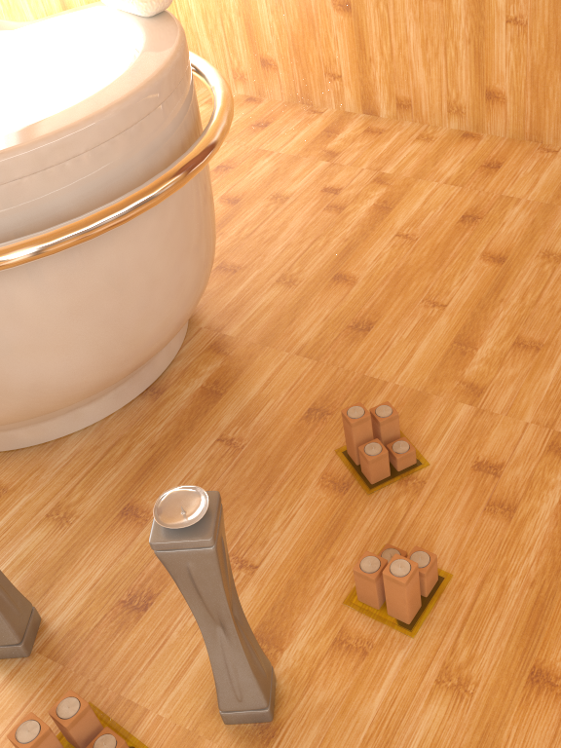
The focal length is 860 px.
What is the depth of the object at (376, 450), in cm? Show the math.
Edges: (351, 405), (396, 478)
Physical span ≈ 16.8 cm
Span in pixels = sqrt((396 - 351)^2 + (478 - 405)^2) = 86 px
Distance = focal length * physical span / span in pixels = 860 * 16.8 / 86 = 168.0 cm
